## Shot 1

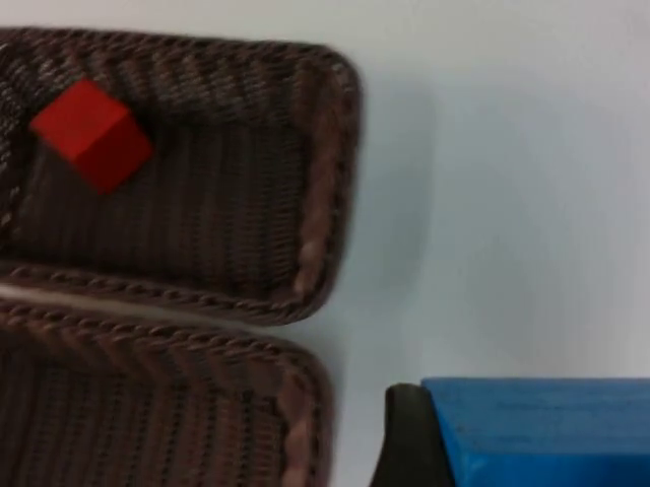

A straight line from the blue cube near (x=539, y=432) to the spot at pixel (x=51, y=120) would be 405 mm long.
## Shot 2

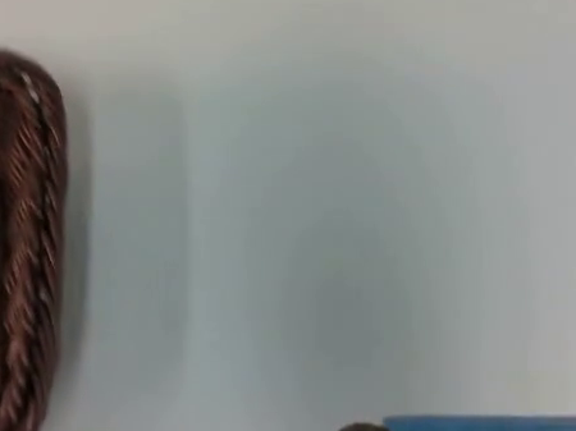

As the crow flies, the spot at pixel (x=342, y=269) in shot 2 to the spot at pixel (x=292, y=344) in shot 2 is 46 mm.
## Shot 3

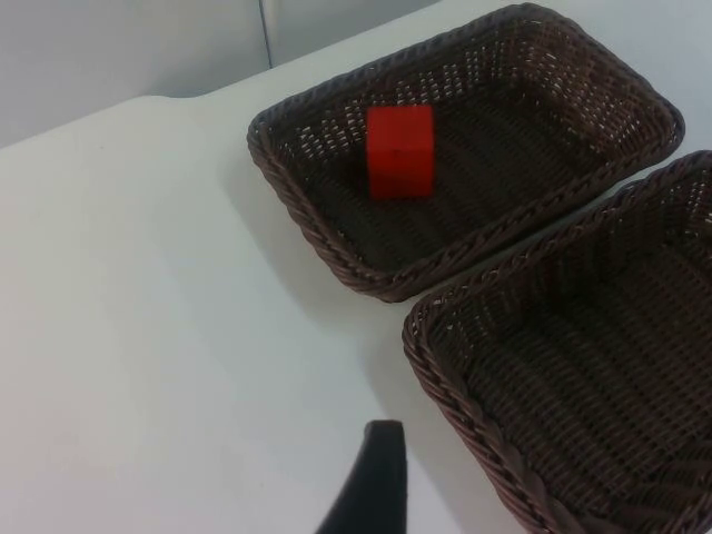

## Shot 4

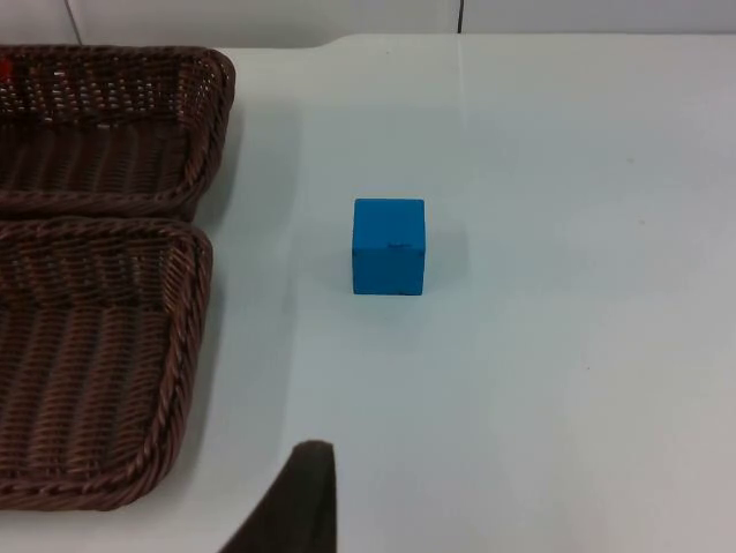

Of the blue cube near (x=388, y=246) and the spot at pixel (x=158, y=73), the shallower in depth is the blue cube near (x=388, y=246).
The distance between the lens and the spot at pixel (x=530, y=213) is 554 mm.
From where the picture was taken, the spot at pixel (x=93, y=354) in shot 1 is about 400 mm away.
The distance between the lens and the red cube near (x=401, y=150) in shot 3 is 492 mm.
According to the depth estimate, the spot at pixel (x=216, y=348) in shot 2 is 380 mm from the camera.
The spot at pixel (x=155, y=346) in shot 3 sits 489 mm from the camera.
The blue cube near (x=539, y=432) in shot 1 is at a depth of 93 mm.
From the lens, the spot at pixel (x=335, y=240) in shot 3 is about 446 mm away.
